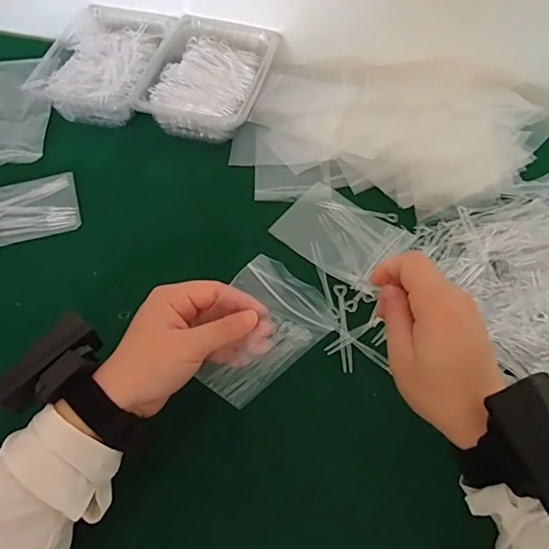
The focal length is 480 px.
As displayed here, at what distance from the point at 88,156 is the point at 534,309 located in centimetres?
47.6

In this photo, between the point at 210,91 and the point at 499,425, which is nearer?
the point at 499,425

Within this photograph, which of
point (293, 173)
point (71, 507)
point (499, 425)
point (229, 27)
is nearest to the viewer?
point (499, 425)

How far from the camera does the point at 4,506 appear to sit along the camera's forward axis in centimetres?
27.5

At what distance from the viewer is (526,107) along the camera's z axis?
504mm

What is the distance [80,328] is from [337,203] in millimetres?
288

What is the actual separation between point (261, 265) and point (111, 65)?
1.233 feet

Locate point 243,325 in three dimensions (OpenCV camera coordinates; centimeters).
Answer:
(-2.2, 3.6, 34.0)

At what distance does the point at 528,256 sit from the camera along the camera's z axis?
0.433m

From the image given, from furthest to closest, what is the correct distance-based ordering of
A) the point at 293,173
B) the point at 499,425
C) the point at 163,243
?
1. the point at 293,173
2. the point at 163,243
3. the point at 499,425

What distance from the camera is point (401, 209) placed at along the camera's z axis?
1.612ft

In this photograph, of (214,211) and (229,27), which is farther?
(229,27)

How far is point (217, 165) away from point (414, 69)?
0.263 meters

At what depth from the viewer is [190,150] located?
54.9 cm

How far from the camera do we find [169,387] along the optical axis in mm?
320

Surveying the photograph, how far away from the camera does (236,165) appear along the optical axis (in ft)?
1.760

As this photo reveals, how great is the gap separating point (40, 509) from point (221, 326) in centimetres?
15.8

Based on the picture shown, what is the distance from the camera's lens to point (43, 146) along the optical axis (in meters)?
0.541

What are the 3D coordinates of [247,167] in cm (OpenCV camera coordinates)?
(-3.1, -11.9, 53.4)

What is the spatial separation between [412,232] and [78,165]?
368 millimetres

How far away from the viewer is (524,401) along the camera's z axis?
24.3 cm

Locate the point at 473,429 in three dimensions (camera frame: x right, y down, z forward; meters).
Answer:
(0.116, 0.091, 0.281)

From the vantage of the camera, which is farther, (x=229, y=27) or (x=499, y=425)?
(x=229, y=27)
